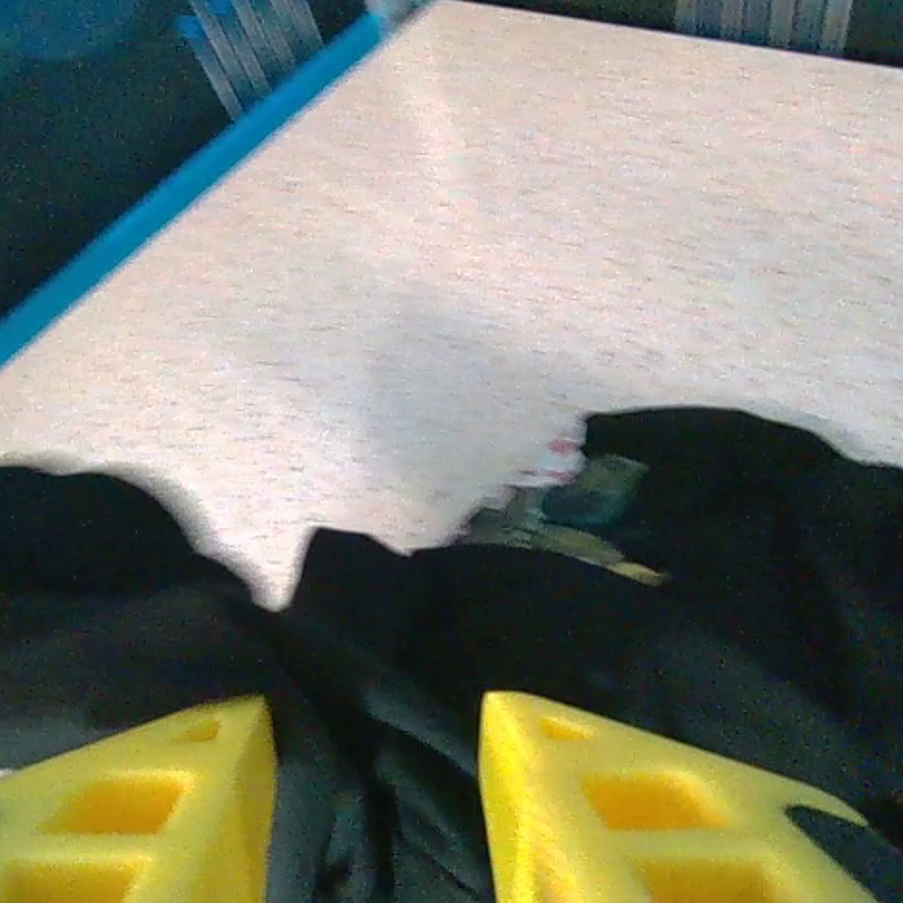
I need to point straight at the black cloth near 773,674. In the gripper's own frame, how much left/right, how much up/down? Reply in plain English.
Move the gripper 13.3 cm right and 10.3 cm down.

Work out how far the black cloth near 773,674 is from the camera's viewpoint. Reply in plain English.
Roughly 24.6 cm.

